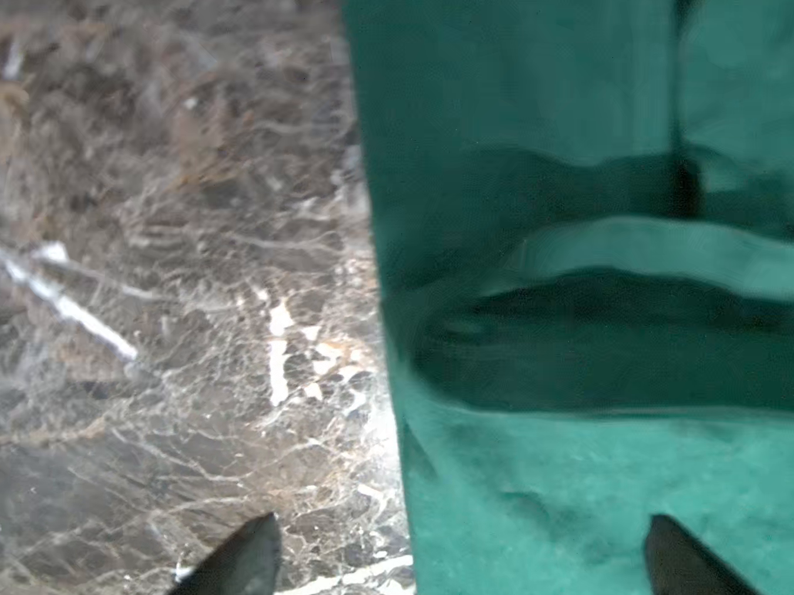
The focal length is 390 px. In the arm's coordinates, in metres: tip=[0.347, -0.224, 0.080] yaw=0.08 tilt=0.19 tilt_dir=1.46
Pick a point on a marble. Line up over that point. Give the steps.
Marble: pixel (142, 379)
Spot straight below the gripper: (447, 398)
Gap right in the image ≈ -0.118 m
Gap up in the image ≈ 0.008 m
Image right, in the arm's axes = (cos(yaw), sin(yaw)) = (cos(0.08), sin(0.08)) = (0.997, 0.080)
Image up, in the arm's axes = (-sin(yaw), cos(yaw)) = (-0.080, 0.997)
Move = gap right × image right + gap up × image up = -0.118 × (0.997, 0.080) + 0.008 × (-0.080, 0.997) = (-0.118, -0.001) m
Goal = tip + move = (0.347, -0.224) + (-0.118, -0.001) = (0.229, -0.225) m
Length of the move = √((-0.118)² + (-0.001)²) = 0.118 m
Lined up already (within 0.02 m)? 0.118 ≥ 0.02, so no
